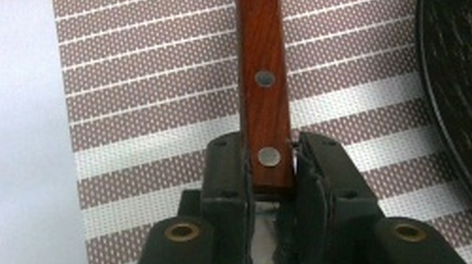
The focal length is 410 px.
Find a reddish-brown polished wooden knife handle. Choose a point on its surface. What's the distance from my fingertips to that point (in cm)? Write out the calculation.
Where the fingertips would meet: at (267, 182), depth ≈ 11.4 cm
Reddish-brown polished wooden knife handle: at (261, 48), depth ≈ 11.6 cm
Forward = object depth − fingertip depth = 11.6 − 11.4 = 0.2 cm
Right of the fingertips ≈ -0.1 cm
Down from the fingertips ≈ -3.8 cm
Total distance = √(forward² + right² + down²) = √(0.2² + (-0.1)² + (-3.8)²) = 3.8 cm
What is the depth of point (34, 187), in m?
0.152
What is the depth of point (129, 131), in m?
0.158
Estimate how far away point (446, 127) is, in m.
0.129
